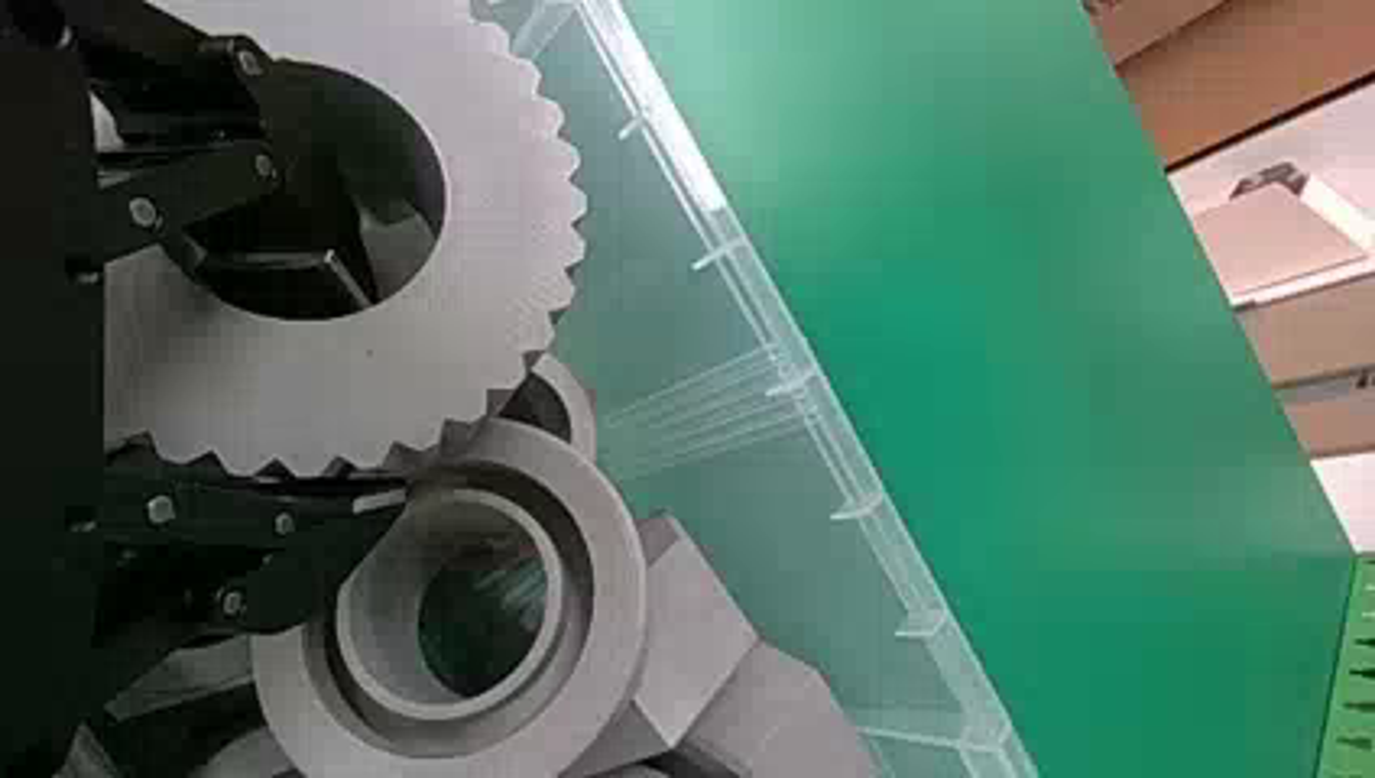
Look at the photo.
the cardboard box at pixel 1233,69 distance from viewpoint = 198 cm
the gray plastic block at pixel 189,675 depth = 19 cm
